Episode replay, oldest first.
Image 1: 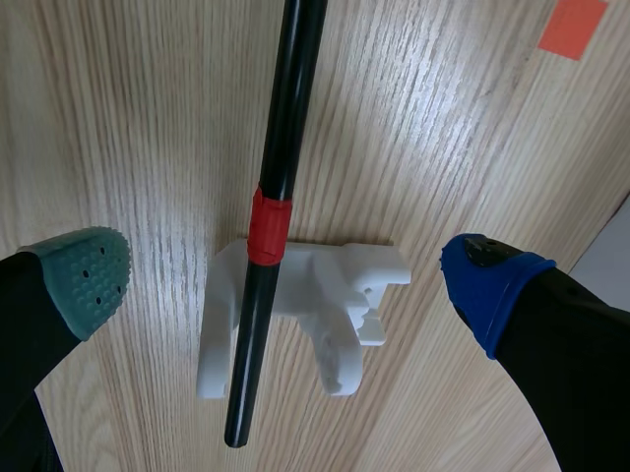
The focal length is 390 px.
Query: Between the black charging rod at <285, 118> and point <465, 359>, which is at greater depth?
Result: Point <465, 359>
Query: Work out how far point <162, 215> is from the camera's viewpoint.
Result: 154 mm
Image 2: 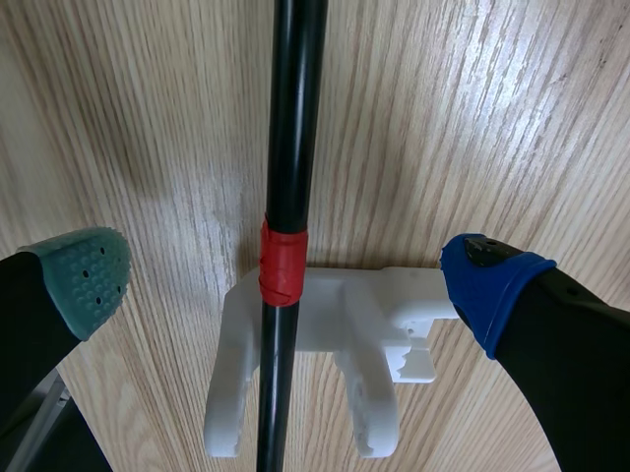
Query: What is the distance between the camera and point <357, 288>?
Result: 142 mm
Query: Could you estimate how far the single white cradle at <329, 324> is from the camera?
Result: 141 mm
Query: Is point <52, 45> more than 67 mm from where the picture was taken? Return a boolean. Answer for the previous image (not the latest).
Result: True
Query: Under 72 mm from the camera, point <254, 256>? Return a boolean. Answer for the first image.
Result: False
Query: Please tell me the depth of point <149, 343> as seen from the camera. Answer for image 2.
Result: 175 mm
